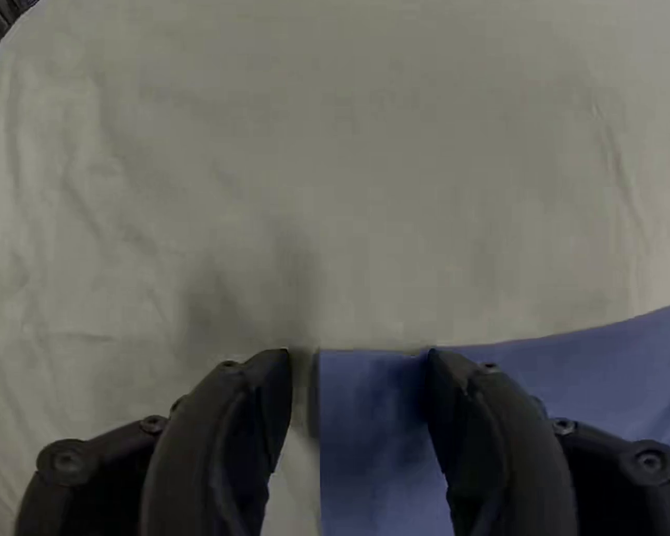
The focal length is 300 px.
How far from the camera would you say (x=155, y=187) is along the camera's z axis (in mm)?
166

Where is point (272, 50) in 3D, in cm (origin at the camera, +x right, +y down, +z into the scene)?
(-4.9, -15.6, 17.3)

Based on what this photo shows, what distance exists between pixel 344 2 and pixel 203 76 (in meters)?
0.13

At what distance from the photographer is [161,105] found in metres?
0.17

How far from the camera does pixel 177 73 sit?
170 millimetres

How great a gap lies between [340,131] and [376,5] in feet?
0.43

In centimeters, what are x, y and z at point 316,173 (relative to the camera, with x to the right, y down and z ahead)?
(-1.2, -5.7, 17.3)

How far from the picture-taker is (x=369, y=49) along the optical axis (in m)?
0.17

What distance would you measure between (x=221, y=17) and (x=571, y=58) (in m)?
0.33

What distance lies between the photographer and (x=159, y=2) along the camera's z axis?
17.9 centimetres

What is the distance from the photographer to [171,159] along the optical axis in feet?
0.55

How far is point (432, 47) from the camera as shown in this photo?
174 mm

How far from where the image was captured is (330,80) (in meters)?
0.17

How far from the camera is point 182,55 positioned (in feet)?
0.56

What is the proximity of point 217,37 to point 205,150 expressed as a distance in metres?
0.10

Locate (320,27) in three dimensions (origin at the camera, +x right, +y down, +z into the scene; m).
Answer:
(-0.014, -0.182, 0.175)

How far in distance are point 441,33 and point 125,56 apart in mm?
270

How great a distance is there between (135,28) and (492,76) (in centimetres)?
32.3
